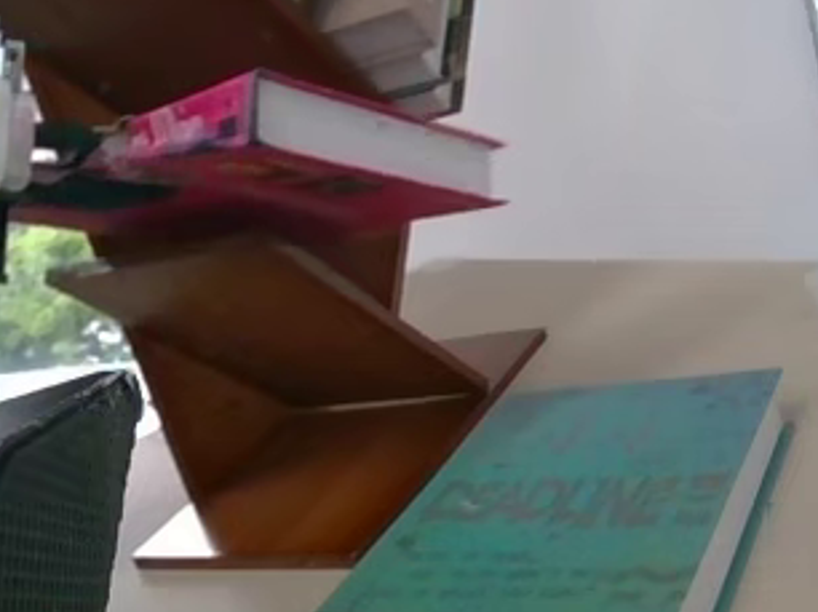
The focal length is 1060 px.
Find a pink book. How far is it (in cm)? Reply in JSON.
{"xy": [260, 142], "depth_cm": 41.3}
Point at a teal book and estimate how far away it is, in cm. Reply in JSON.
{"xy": [546, 597], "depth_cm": 40.9}
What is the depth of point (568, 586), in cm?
41.1
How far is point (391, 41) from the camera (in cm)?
58.6
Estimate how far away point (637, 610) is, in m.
0.384
